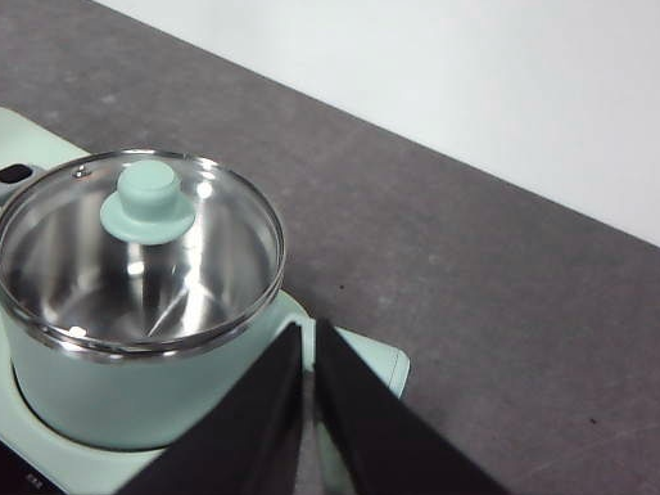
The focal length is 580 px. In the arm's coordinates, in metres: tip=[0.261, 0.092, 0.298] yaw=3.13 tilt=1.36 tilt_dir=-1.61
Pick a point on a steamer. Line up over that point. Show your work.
Steamer: pixel (129, 372)
Spot straight below the gripper: below the image
Offset right in the image ≈ -0.064 m
Offset up in the image ≈ 0.096 m
Image right, in the arm's axes = (cos(yaw), sin(yaw)) = (cos(3.13), sin(3.13)) = (-1.000, 0.012)
Image up, in the arm's axes = (-sin(yaw), cos(yaw)) = (-0.012, -1.000)
Move = offset right · image right + offset up · image up = -0.064 · (-1.000, 0.012) + 0.096 · (-0.012, -1.000) = (0.063, -0.097) m
New position = tip + move = (0.261, 0.092) + (0.063, -0.097) = (0.324, -0.005) m
Length of the move = √(0.063² + (-0.097)²) = 0.116 m
Lined up before the move (within 0.02 m)? 0.116 ≥ 0.02, so no
